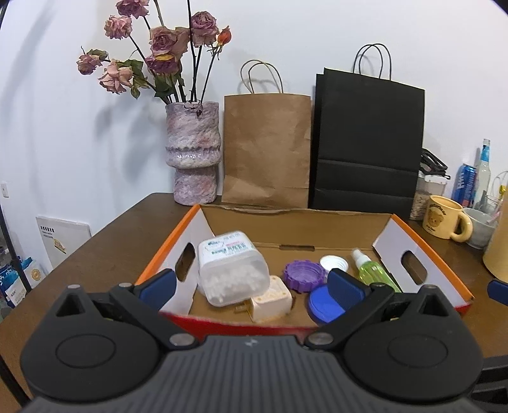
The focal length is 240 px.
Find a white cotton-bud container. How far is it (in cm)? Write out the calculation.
Location: (233, 270)
Endpoints: (199, 279), (263, 257)
Span in pixels = sqrt((263 - 199)^2 + (279 - 257)^2) = 68 px
Real span ≈ 6.7 cm
Distance from the camera = focal length * real span / span in pixels = 240 * 6.7 / 68 = 23.6 cm
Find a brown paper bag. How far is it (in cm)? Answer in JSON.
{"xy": [267, 128], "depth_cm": 52.3}
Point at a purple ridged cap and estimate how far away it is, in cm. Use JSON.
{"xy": [302, 275], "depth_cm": 29.0}
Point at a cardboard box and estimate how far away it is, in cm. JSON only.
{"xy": [286, 235], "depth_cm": 38.6}
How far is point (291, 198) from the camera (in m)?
0.55
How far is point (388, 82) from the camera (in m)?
0.40
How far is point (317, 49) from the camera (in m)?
0.48
